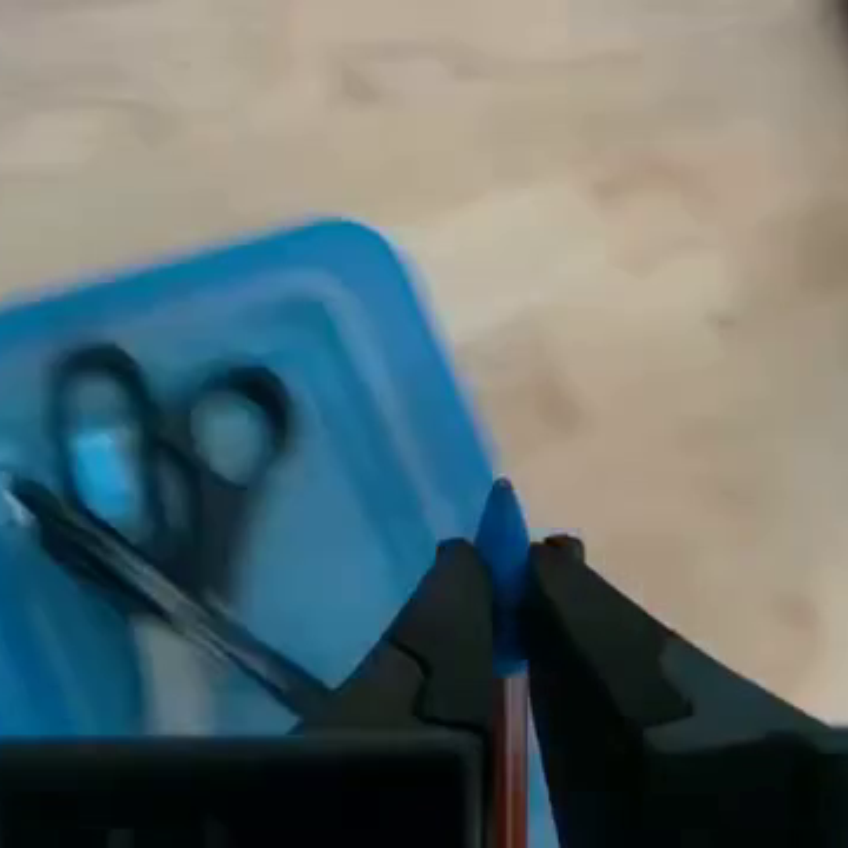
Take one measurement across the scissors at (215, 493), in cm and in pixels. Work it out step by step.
Physical size ~ 7.7 cm
Edges: (143, 608), (284, 385)
Apparent size = sqrt((284 - 143)**2 + (608 - 385)**2) = 264 px
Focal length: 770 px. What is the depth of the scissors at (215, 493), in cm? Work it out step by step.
Depth = focal length * physical size / apparent size = 770 * 7.7 / 264 = 22.5 cm
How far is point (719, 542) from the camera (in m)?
0.315
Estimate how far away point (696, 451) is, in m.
0.318
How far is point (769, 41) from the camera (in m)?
0.387
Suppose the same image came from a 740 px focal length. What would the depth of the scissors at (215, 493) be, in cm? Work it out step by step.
Depth = focal length * physical size / apparent size = 740 * 7.7 / 264 = 21.6 cm
